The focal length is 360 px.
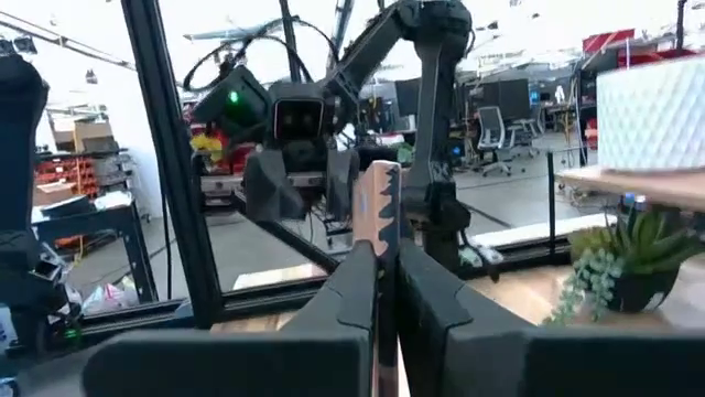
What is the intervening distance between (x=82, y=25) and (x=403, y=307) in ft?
17.78

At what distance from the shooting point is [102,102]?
167.34 inches

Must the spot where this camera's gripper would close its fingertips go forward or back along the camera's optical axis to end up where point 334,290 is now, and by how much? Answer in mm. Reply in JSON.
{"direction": "back", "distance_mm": 37}

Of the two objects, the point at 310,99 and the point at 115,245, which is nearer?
the point at 310,99

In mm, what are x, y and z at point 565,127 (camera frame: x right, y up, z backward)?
(2690, 906, -4509)

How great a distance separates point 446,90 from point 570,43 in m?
5.00

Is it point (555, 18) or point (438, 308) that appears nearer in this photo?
point (438, 308)

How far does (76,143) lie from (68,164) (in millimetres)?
710

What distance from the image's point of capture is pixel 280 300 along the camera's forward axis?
0.51 meters

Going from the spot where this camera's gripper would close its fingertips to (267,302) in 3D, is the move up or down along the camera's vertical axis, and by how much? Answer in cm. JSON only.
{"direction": "down", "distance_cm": 13.1}

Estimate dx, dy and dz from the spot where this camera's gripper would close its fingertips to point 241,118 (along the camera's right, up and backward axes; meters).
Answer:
(-0.126, 0.101, -0.257)

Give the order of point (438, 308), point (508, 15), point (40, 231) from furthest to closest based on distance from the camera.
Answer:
point (508, 15)
point (40, 231)
point (438, 308)

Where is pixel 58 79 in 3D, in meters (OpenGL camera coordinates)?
(-3.374, 1.357, -4.047)

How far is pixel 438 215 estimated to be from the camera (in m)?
0.50

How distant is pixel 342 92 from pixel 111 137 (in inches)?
195.66

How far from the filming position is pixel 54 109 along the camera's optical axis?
4.04m

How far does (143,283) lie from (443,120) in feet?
6.69

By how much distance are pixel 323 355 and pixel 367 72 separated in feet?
1.43

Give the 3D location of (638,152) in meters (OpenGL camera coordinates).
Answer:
(0.335, 0.054, -0.417)

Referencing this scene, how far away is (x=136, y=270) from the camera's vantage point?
76.60 inches

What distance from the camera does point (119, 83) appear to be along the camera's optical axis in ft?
14.12

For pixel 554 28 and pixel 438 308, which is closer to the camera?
pixel 438 308

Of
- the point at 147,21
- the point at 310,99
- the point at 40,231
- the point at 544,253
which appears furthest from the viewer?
the point at 40,231

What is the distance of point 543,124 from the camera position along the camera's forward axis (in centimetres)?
456.3

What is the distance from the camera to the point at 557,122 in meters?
4.54

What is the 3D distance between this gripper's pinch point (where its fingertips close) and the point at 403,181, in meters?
0.43

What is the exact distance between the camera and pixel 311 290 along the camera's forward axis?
0.53 metres
